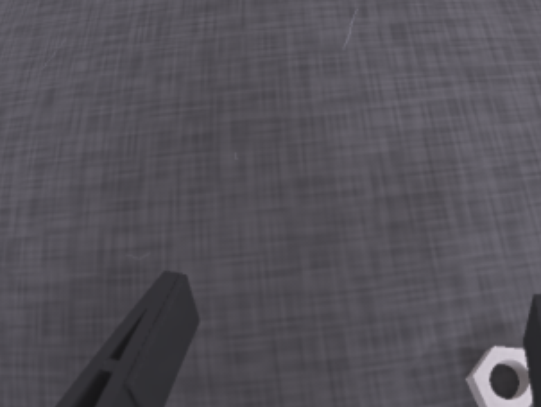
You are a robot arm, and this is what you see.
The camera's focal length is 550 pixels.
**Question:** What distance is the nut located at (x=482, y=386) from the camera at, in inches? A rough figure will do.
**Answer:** 5

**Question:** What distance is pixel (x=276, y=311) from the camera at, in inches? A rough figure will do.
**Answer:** 6

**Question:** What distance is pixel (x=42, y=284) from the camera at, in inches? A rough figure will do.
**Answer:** 6

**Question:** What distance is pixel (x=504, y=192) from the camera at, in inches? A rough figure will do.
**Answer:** 6

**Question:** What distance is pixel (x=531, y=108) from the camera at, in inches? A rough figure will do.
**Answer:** 6

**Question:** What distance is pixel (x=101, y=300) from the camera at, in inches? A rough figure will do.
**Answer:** 6

